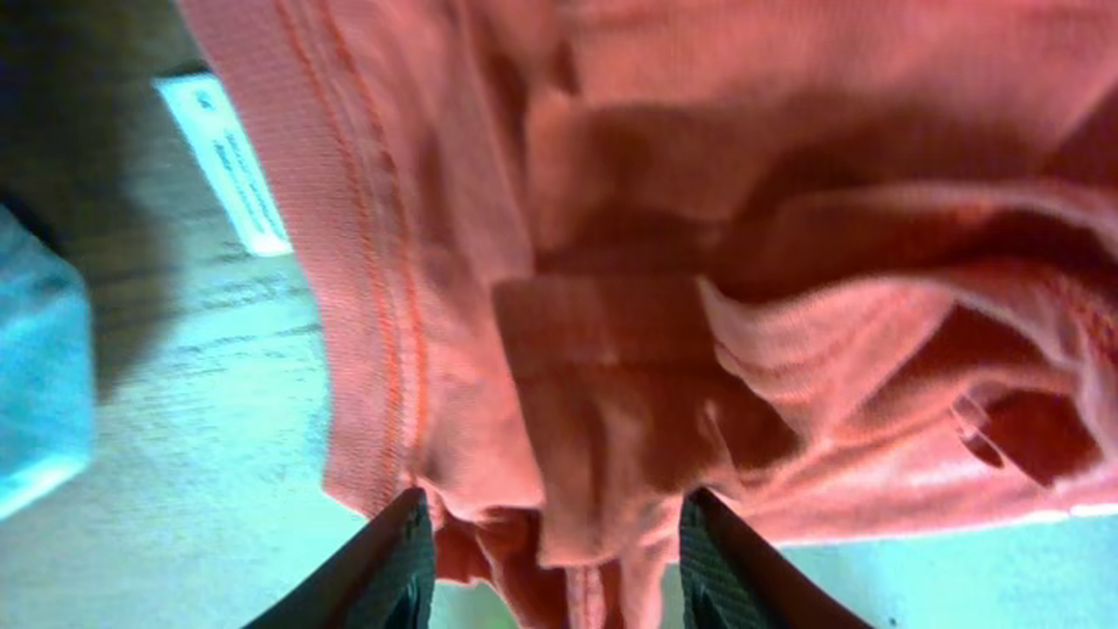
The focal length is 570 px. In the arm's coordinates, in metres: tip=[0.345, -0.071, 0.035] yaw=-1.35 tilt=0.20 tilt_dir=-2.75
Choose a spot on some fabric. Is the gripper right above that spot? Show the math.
Fabric: pixel (704, 235)
Spot straight below the gripper: (551, 366)
Offset right in the image ≈ 0.030 m
Offset up in the image ≈ 0.030 m
Image right, in the arm's axes = (cos(yaw), sin(yaw)) = (cos(-1.35), sin(-1.35)) = (0.219, -0.976)
Image up, in the arm's axes = (-sin(yaw), cos(yaw)) = (0.976, 0.219)
Move = offset right · image right + offset up · image up = 0.030 · (0.219, -0.976) + 0.030 · (0.976, 0.219) = (0.036, -0.023) m
New position = tip + move = (0.345, -0.071) + (0.036, -0.023) = (0.381, -0.094) m
Length of the move = √(0.036² + (-0.023)²) = 0.043 m
Lined up (within 0.02 m)? 0.043 ≥ 0.02, so no
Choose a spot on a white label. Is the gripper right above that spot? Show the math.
White label: pixel (200, 105)
Spot straight below the gripper: (551, 366)
Offset right in the image ≈ -0.059 m
Offset up in the image ≈ 0.054 m
Image right, in the arm's axes = (cos(yaw), sin(yaw)) = (cos(-1.35), sin(-1.35)) = (0.219, -0.976)
Image up, in the arm's axes = (-sin(yaw), cos(yaw)) = (0.976, 0.219)
Move = offset right · image right + offset up · image up = -0.059 · (0.219, -0.976) + 0.054 · (0.976, 0.219) = (0.040, 0.069) m
New position = tip + move = (0.345, -0.071) + (0.040, 0.069) = (0.385, -0.002) m
Length of the move = √(0.040² + 0.069²) = 0.080 m
Lined up (within 0.02 m)? 0.080 ≥ 0.02, so no
